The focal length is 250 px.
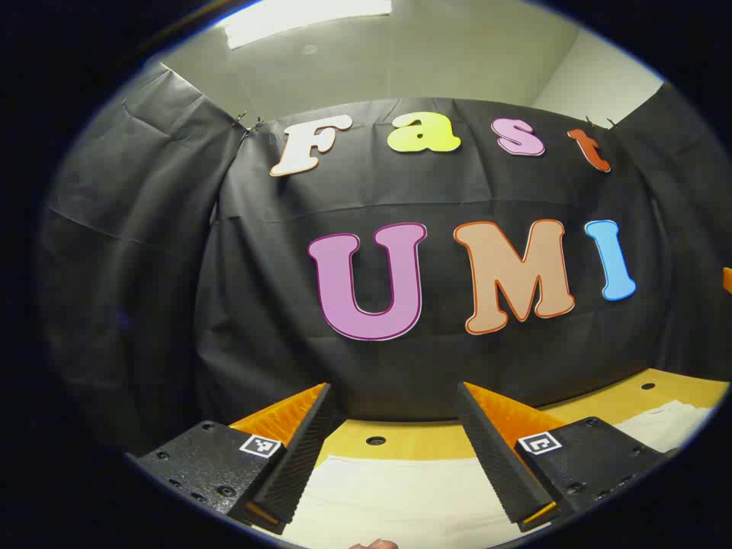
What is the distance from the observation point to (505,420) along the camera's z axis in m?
0.077

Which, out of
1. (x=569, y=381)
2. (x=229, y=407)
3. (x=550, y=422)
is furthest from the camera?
(x=229, y=407)

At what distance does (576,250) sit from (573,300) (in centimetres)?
15.3

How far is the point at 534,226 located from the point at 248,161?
36.93 inches

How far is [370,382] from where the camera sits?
1.846 feet

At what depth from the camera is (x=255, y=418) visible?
0.087m

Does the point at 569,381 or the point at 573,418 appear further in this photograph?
the point at 569,381

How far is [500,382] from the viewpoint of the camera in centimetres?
47.5

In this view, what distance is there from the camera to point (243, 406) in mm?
564

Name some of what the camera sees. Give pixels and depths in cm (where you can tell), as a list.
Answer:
- wooden table (412, 438): 47.7 cm
- trousers (671, 423)
- black cloth wall (396, 367): 54.3 cm

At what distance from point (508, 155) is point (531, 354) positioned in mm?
652

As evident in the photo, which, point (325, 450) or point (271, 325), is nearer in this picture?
point (325, 450)

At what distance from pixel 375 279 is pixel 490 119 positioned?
0.759m

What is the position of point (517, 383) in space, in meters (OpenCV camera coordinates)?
(0.367, 0.311, 0.462)

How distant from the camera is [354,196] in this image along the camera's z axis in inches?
25.05

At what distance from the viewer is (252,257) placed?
2.131 ft

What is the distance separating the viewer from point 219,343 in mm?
589

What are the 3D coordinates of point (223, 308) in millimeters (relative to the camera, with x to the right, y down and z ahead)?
(-415, 107, 616)
